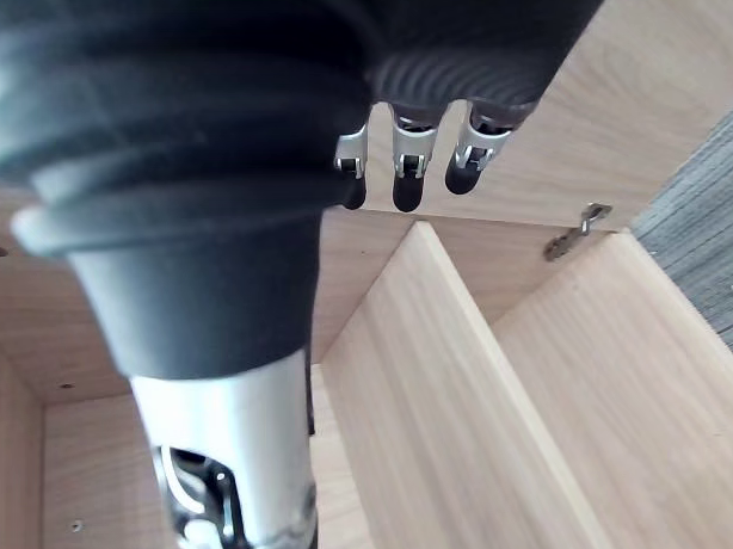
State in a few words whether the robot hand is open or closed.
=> It is open.
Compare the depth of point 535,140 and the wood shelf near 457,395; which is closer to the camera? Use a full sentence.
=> Looking at point 535,140 and the wood shelf near 457,395, what sits nearer the lens is the wood shelf near 457,395.
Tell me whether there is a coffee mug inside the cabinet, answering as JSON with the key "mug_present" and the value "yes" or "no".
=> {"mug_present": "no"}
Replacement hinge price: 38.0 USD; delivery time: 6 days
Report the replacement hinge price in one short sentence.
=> The replacement hinge price is 38.0 USD.
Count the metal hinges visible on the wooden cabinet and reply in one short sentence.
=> There is one metal hinge visible.
